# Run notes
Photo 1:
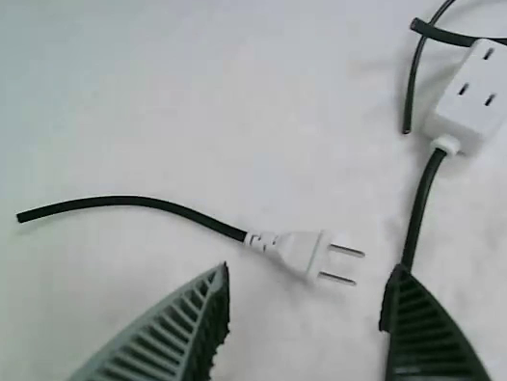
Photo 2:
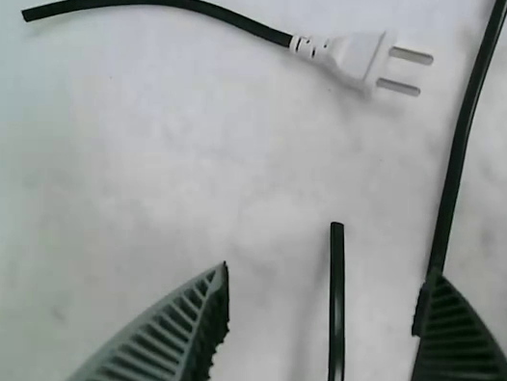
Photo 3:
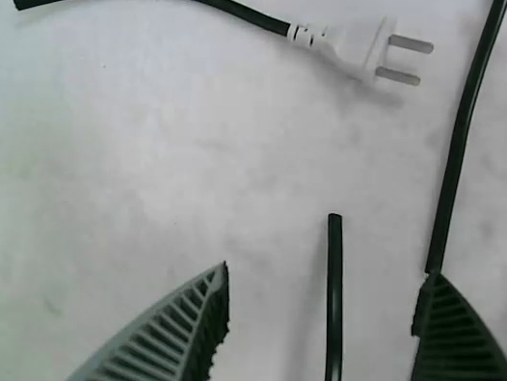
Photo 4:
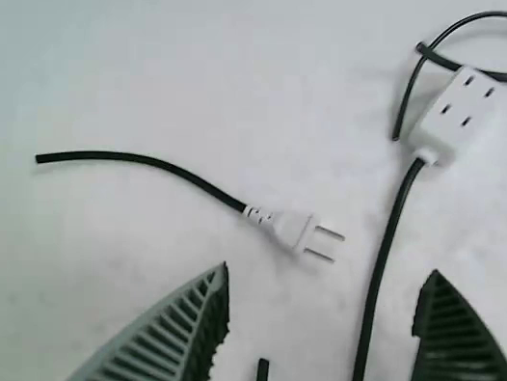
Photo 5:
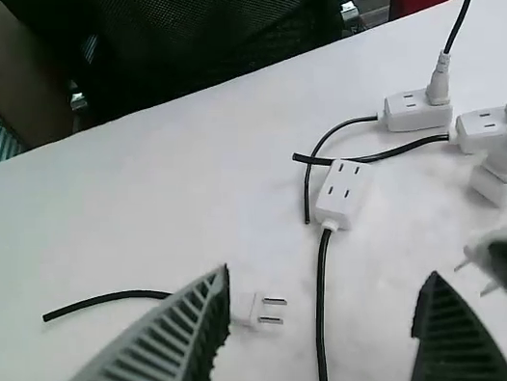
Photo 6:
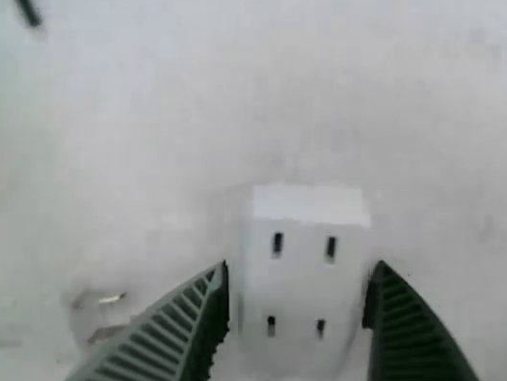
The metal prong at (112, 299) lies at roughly 133 mm from the camera.
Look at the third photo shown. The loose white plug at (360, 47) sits 161 mm from the camera.
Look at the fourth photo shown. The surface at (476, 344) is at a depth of 101 mm.
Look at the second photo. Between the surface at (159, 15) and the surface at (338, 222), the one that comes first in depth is the surface at (338, 222).
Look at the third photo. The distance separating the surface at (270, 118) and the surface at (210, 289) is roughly 88 mm.
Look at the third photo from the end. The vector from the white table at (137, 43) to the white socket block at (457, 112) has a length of 204 mm.
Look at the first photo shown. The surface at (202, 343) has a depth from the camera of 99 mm.
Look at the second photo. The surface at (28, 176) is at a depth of 198 mm.
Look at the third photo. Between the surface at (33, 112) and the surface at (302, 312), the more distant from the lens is the surface at (33, 112).
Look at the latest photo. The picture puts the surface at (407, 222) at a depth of 118 mm.
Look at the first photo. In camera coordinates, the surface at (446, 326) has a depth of 92 mm.
